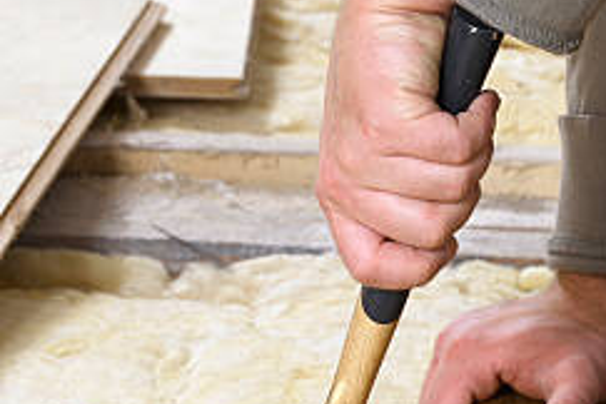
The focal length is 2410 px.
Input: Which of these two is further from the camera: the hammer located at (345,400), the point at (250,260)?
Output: the point at (250,260)
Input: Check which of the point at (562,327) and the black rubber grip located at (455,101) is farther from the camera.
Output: the point at (562,327)
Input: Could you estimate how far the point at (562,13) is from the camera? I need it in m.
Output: around 1.03 metres
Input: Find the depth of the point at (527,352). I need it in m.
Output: around 1.27 metres
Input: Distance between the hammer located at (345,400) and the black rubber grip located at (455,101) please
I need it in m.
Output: around 0.17 metres
